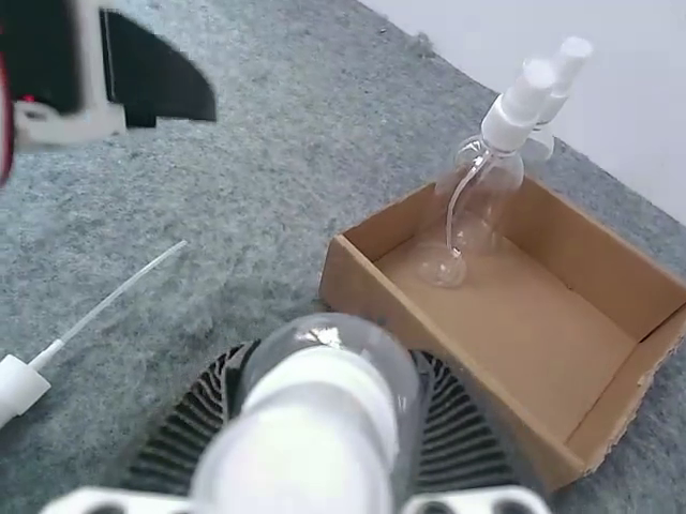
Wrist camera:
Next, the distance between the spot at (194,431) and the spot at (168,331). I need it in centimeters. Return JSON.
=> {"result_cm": 18.8}
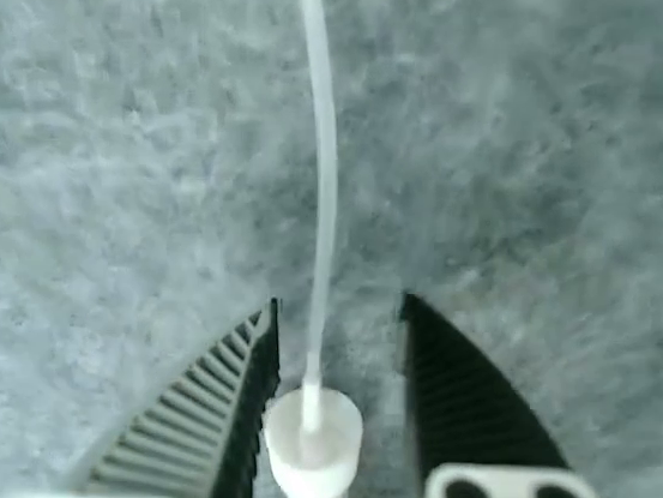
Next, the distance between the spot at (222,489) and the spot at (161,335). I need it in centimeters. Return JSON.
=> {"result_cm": 6.7}
